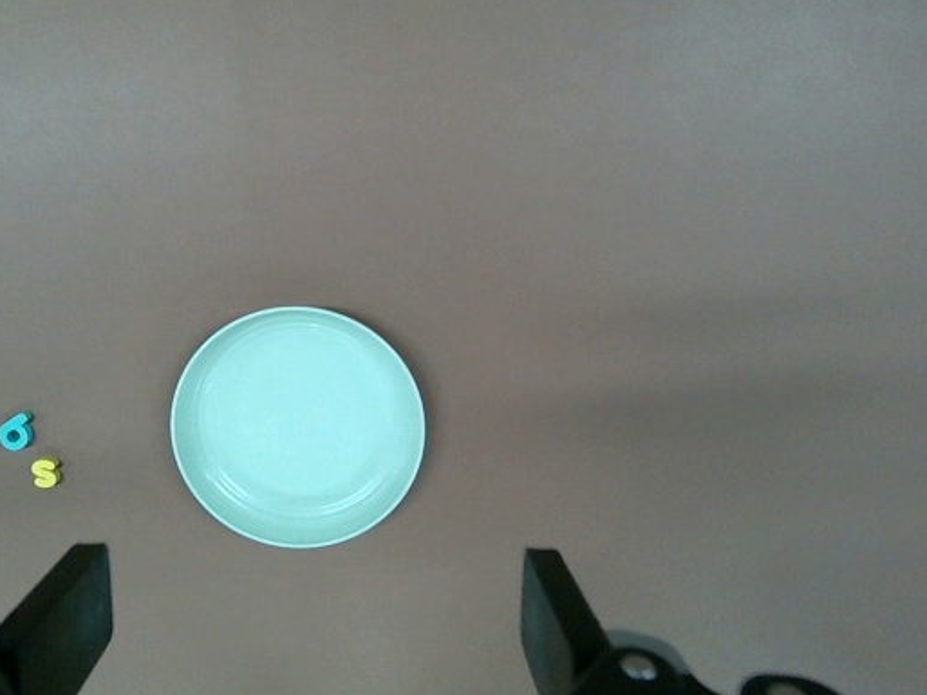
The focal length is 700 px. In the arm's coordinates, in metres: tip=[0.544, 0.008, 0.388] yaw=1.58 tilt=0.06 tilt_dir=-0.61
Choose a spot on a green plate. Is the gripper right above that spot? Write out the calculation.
Green plate: pixel (299, 425)
Spot straight below the gripper: (368, 304)
Error right in the picture ~ -0.057 m
Error up in the picture ~ -0.098 m
Picture right, in the arm's axes = (cos(yaw), sin(yaw)) = (cos(1.58), sin(1.58)) = (-0.009, 1.000)
Picture up, in the arm's axes = (-sin(yaw), cos(yaw)) = (-1.000, -0.009)
Move = error right * picture right + error up * picture up = -0.057 * (-0.009, 1.000) + (-0.098) * (-1.000, -0.009) = (0.099, -0.056) m
New position = tip + move = (0.544, 0.008) + (0.099, -0.056) = (0.643, -0.048) m
Distance to move = sqrt(0.099**2 + (-0.056)**2) = 0.114 m
Lined up (within 0.02 m)? 0.114 >= 0.02, so no
